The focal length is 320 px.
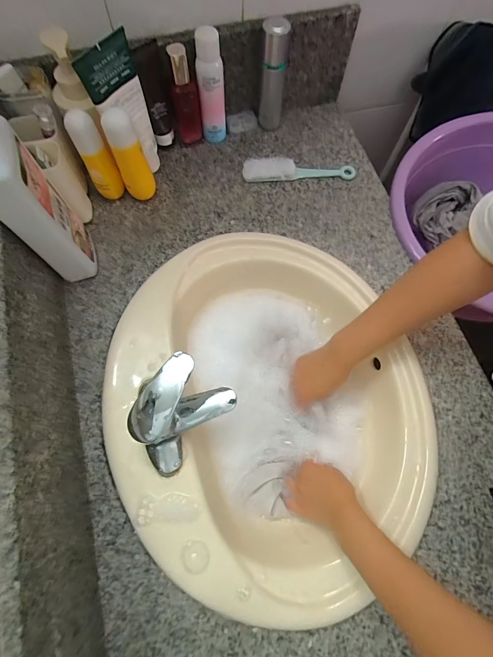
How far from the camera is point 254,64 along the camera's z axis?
560mm

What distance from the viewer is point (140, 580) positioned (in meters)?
0.395

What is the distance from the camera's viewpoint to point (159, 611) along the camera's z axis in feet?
1.262

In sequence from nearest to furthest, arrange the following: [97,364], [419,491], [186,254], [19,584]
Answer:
[19,584] → [419,491] → [97,364] → [186,254]

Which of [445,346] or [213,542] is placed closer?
[213,542]

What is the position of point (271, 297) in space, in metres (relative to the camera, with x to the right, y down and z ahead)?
(0.045, -0.056, 0.575)

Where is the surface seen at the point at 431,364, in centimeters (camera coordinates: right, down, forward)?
(28.2, 5.5, 48.9)

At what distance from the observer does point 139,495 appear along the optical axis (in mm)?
410

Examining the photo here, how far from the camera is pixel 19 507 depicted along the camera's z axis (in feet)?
0.955

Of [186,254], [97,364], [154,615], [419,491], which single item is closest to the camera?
[154,615]

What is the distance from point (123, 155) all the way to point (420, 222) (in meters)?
0.595

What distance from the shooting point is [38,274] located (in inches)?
17.76

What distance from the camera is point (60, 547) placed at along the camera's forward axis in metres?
0.336

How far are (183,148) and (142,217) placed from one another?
0.552 ft

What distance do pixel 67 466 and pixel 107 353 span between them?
0.161 m

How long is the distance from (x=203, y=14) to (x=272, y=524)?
823 millimetres

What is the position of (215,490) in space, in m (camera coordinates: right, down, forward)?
(-0.041, 0.220, 0.438)

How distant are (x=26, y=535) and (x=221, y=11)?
776 millimetres

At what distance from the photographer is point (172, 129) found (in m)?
0.596

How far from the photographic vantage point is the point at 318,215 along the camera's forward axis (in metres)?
0.575

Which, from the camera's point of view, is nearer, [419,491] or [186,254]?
[419,491]

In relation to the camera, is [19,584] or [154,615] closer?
[19,584]

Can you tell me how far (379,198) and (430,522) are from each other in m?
0.521
